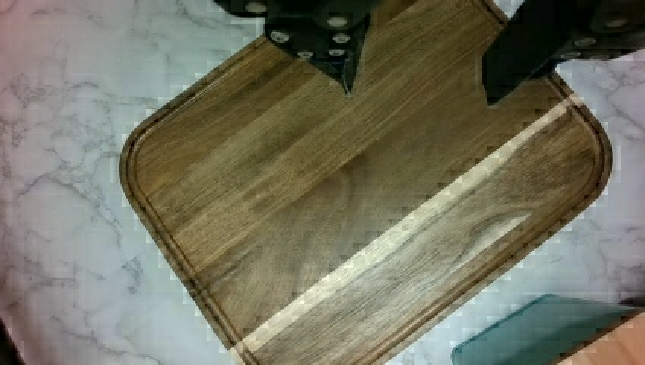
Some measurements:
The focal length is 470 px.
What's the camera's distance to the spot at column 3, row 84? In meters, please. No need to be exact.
about 0.48m
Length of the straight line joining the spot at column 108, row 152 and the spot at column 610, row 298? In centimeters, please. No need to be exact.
about 49cm
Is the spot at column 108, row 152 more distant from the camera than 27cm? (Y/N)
Y
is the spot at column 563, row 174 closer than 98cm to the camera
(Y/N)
Y
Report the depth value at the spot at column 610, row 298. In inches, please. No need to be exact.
about 17in
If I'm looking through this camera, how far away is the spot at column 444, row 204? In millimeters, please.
about 433mm
